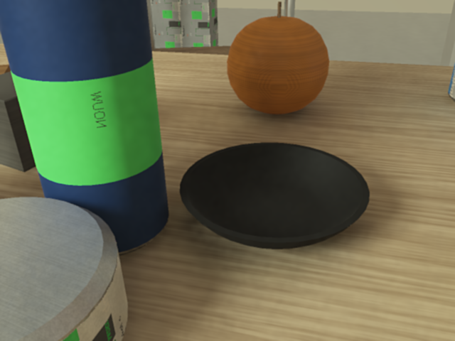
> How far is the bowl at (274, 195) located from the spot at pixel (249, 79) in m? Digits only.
0.102
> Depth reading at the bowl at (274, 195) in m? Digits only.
0.227
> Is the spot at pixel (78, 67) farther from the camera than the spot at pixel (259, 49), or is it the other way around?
spot at pixel (259, 49)
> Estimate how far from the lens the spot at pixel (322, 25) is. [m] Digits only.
3.569
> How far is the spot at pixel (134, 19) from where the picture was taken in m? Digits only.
0.154
